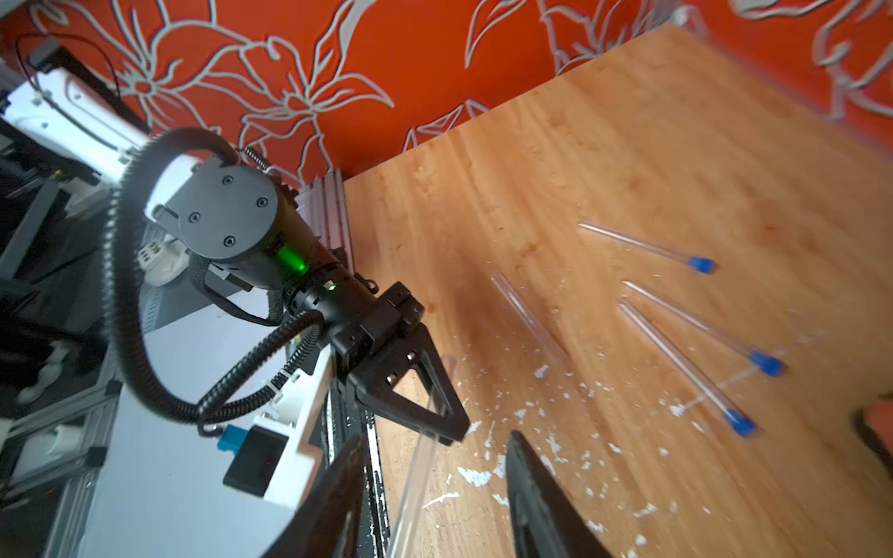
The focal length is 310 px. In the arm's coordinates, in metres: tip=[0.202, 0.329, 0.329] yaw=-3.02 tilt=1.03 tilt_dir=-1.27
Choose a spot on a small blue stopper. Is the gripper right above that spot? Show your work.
Small blue stopper: at (702, 264)
Where the gripper would land: (517, 468)
Gap right in the image ≈ 0.251 m
Gap up in the image ≈ 0.204 m
Image right, in the arm's axes = (cos(yaw), sin(yaw)) = (cos(-3.02), sin(-3.02)) = (-0.993, -0.121)
Image up, in the arm's axes = (-sin(yaw), cos(yaw)) = (0.121, -0.993)
Move = gap right × image right + gap up × image up = 0.251 × (-0.993, -0.121) + 0.204 × (0.121, -0.993) = (-0.225, -0.233) m
Target = tip + move = (0.202, 0.329) + (-0.225, -0.233) = (-0.023, 0.096) m
Length of the move = √((-0.225)² + (-0.233)²) = 0.324 m
Lined up (within 0.02 m)? 0.324 ≥ 0.02, so no
